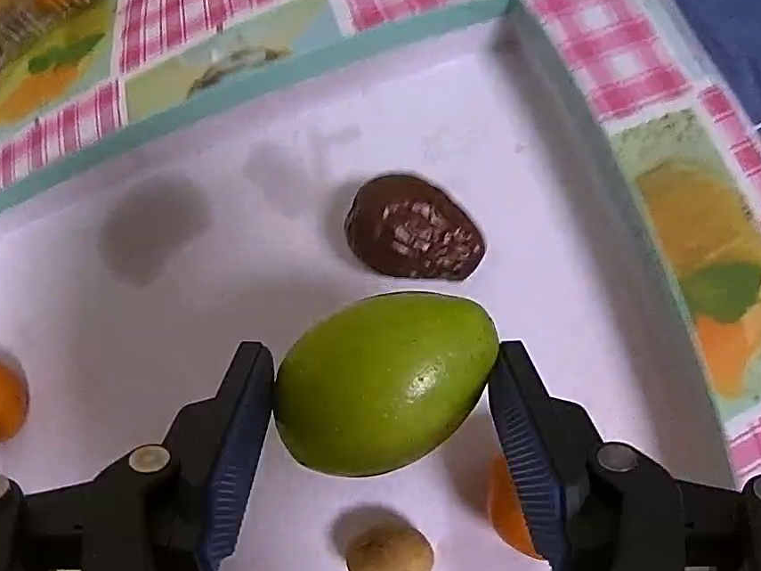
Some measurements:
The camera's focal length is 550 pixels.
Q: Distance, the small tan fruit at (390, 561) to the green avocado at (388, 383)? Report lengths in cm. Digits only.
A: 7.9
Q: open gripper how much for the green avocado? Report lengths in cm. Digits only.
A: 3.4
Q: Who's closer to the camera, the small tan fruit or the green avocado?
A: green avocado
